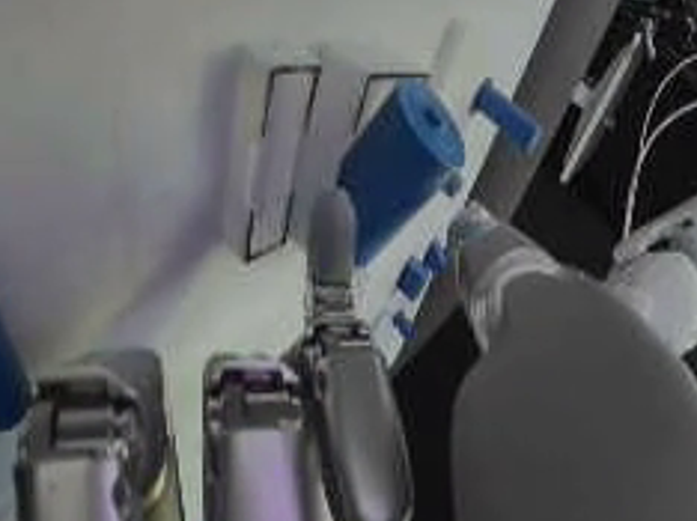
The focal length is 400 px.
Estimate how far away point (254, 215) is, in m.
0.119
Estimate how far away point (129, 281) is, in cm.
10.0
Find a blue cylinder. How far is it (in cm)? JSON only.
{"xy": [415, 144], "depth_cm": 11.9}
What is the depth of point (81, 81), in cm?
6.2
